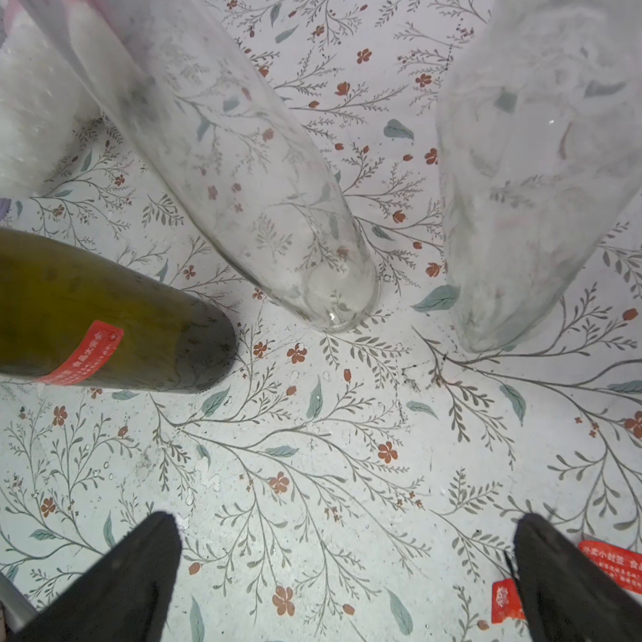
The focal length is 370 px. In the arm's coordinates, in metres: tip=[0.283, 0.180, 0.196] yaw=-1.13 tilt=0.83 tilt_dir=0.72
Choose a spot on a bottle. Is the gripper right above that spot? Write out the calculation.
Bottle: at (1, 300)
Going straight down, the gripper lands at: (421, 490)
Offset right in the image ≈ -0.177 m
Offset up in the image ≈ 0.082 m
Image right, in the arm's axes = (cos(yaw), sin(yaw)) = (cos(-1.13), sin(-1.13)) = (0.427, -0.904)
Image up, in the arm's axes = (-sin(yaw), cos(yaw)) = (0.904, 0.427)
Move = offset right × image right + offset up × image up = -0.177 × (0.427, -0.904) + 0.082 × (0.904, 0.427) = (-0.001, 0.195) m
Target = tip + move = (0.283, 0.180) + (-0.001, 0.195) = (0.282, 0.375) m
Length of the move = √((-0.001)² + 0.195²) = 0.195 m
Lined up (within 0.02 m)? 0.195 ≥ 0.02, so no
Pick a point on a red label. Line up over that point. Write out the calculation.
Red label: at (101, 340)
Going straight down, the gripper lands at: (421, 490)
Offset right in the image ≈ -0.167 m
Offset up in the image ≈ 0.078 m
Image right, in the arm's axes = (cos(yaw), sin(yaw)) = (cos(-1.13), sin(-1.13)) = (0.427, -0.904)
Image up, in the arm's axes = (-sin(yaw), cos(yaw)) = (0.904, 0.427)
Move = offset right × image right + offset up × image up = -0.167 × (0.427, -0.904) + 0.078 × (0.904, 0.427) = (-0.001, 0.184) m
Target = tip + move = (0.283, 0.180) + (-0.001, 0.184) = (0.282, 0.364) m
Length of the move = √((-0.001)² + 0.184²) = 0.184 m
Lined up to begin with (within 0.02 m)? 0.184 ≥ 0.02, so no
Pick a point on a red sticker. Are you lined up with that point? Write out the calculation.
Red sticker: at (507, 607)
Going straight down, the gripper lands at: (421, 490)
Offset right in the image ≈ 0.049 m
Offset up in the image ≈ -0.063 m
Image right, in the arm's axes = (cos(yaw), sin(yaw)) = (cos(-1.13), sin(-1.13)) = (0.427, -0.904)
Image up, in the arm's axes = (-sin(yaw), cos(yaw)) = (0.904, 0.427)
Move = offset right × image right + offset up × image up = 0.049 × (0.427, -0.904) + (-0.063) × (0.904, 0.427) = (-0.036, -0.071) m
Target = tip + move = (0.283, 0.180) + (-0.036, -0.071) = (0.247, 0.109) m
Length of the move = √((-0.036)² + (-0.071)²) = 0.080 m
Lined up (within 0.02 m)? 0.080 ≥ 0.02, so no
